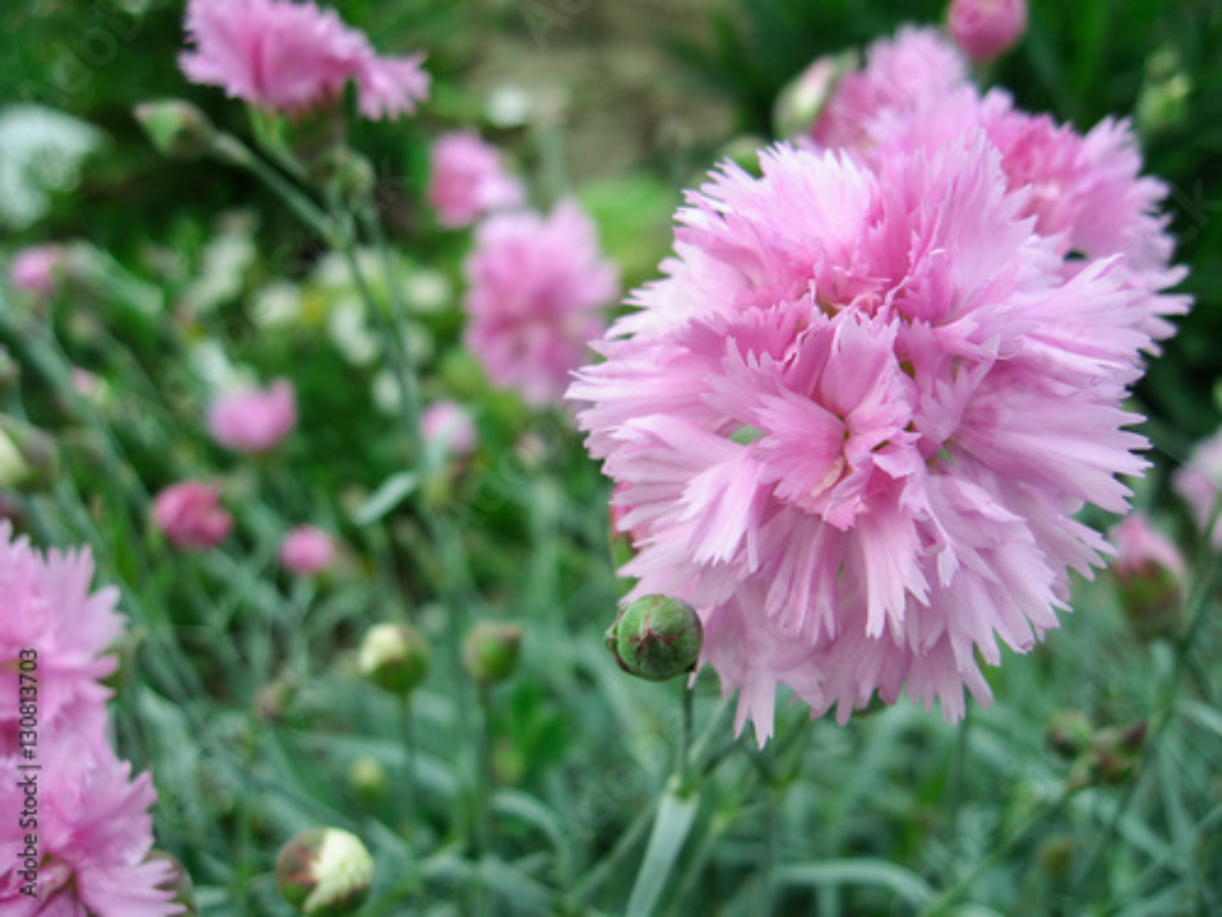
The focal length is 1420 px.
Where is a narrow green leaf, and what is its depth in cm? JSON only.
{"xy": [859, 876], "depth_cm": 19.2}
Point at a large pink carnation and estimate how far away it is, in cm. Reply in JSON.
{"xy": [863, 426], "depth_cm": 12.6}
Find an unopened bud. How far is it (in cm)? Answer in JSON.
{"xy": [1147, 578], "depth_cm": 18.9}
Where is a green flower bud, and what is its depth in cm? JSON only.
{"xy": [656, 639], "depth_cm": 12.8}
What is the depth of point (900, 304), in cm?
12.7
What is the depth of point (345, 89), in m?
0.180
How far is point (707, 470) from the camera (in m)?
0.128
